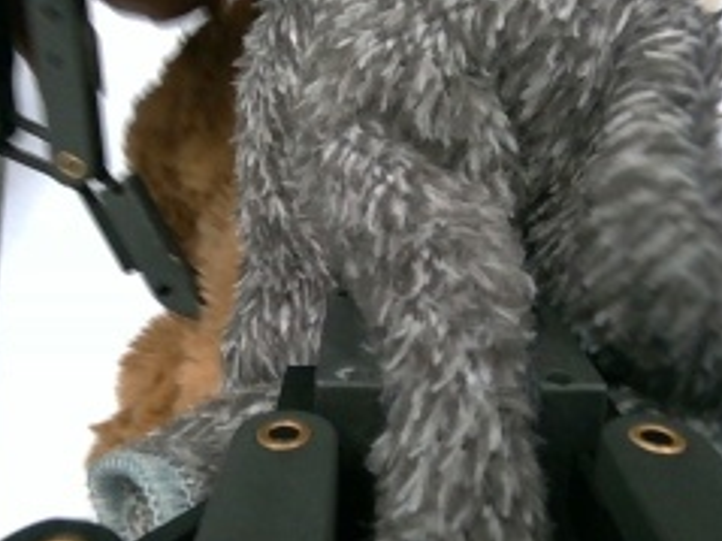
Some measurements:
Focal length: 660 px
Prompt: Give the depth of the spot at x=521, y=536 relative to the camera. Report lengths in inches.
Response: 2.6 in.

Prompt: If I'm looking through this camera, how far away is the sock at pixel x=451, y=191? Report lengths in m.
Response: 0.084 m.

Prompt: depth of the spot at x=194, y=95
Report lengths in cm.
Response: 20.2 cm.

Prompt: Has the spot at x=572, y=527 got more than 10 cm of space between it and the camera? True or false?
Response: False.

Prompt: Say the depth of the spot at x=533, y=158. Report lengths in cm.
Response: 9.3 cm.

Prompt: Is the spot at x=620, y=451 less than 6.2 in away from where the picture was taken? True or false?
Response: True.

